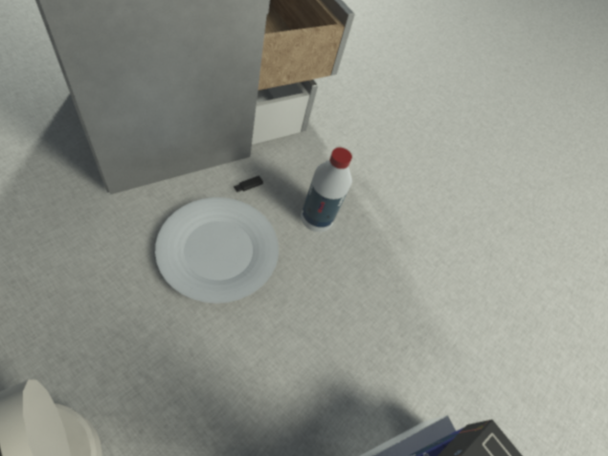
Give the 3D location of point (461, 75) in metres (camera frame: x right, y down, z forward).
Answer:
(0.407, -0.396, 1.012)

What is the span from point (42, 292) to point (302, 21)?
593 millimetres

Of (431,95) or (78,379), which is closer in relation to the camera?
(78,379)

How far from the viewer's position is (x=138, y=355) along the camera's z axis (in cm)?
50.9

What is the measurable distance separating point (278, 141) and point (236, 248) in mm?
255

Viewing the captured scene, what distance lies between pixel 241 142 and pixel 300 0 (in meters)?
0.264

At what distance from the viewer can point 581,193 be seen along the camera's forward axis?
2.804 feet

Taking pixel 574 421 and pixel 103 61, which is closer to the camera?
pixel 103 61

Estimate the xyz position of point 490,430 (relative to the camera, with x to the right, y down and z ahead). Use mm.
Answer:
(187, 203, 391)

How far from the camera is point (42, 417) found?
33.9cm

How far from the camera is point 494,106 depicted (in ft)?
3.168

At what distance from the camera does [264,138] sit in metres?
0.733

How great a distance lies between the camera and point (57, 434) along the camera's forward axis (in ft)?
1.184

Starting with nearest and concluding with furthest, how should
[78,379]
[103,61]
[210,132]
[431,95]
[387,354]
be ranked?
[103,61] < [78,379] < [387,354] < [210,132] < [431,95]

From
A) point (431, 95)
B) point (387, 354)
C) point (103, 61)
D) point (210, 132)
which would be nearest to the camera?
point (103, 61)

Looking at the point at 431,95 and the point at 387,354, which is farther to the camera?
the point at 431,95

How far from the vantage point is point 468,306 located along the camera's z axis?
0.646 m

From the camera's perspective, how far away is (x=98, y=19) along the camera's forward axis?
1.346 ft

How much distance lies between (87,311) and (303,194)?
1.248 ft

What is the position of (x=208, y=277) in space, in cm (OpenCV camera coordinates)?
(-14.2, 7.3, 58.1)

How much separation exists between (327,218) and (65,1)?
1.394ft

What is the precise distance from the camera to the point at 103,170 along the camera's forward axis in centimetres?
57.9

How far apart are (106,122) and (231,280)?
0.274 meters
